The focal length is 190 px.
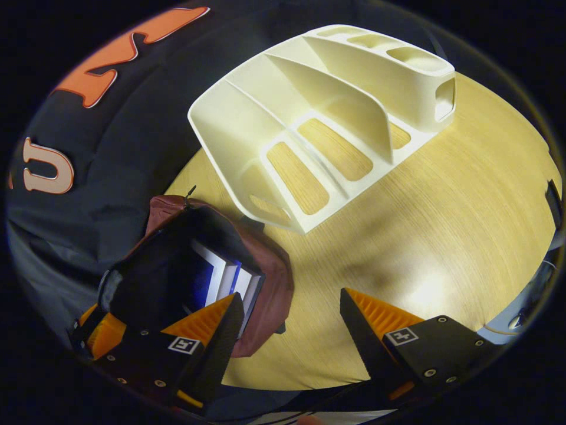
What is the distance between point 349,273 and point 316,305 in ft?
0.232

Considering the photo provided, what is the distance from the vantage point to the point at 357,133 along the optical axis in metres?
0.247

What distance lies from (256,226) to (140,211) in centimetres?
57.1

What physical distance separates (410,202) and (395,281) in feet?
0.377

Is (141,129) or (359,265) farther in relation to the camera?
(141,129)

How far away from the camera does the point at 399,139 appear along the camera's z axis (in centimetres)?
22.6

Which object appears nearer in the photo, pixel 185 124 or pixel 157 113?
pixel 157 113

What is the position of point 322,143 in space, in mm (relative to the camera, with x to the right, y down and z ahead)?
(68, -137, 306)

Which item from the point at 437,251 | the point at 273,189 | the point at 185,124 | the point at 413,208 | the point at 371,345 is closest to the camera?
the point at 371,345

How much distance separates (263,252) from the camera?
242mm

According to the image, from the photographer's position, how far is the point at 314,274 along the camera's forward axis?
0.252 meters

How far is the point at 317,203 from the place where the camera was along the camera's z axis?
0.923 ft

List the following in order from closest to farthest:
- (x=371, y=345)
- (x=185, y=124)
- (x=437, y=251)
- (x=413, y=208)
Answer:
(x=371, y=345) → (x=437, y=251) → (x=413, y=208) → (x=185, y=124)

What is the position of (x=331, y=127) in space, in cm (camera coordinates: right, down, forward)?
(8.6, -17.4, 29.9)

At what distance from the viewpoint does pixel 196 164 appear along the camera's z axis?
528 millimetres

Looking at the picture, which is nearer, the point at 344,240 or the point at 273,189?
the point at 344,240

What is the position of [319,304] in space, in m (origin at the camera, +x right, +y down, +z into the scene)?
(0.052, 0.147, 0.234)

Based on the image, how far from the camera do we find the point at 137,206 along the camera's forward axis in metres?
0.554

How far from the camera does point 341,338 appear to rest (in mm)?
202

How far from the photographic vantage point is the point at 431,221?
183 millimetres

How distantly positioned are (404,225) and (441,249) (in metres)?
0.064

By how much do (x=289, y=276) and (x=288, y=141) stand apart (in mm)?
279

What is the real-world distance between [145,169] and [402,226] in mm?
672
